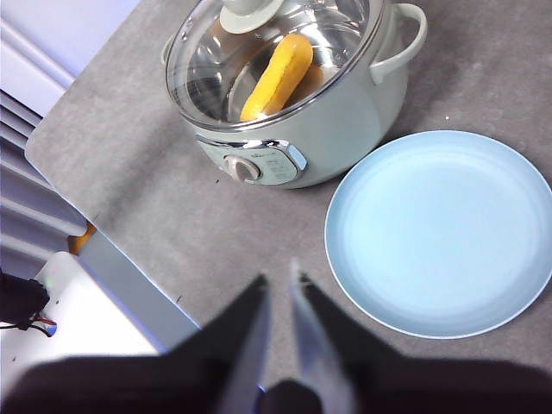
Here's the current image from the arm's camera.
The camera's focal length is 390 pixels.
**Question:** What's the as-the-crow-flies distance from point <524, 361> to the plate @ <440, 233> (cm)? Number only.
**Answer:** 12.2

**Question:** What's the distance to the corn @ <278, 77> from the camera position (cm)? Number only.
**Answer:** 43.0

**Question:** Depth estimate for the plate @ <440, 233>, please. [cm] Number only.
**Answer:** 36.7

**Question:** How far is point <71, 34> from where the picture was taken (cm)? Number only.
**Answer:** 127.9

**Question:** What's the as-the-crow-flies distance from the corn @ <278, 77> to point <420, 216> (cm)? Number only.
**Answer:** 21.3

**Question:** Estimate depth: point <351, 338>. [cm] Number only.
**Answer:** 8.7

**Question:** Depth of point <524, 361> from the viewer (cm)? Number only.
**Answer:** 30.5

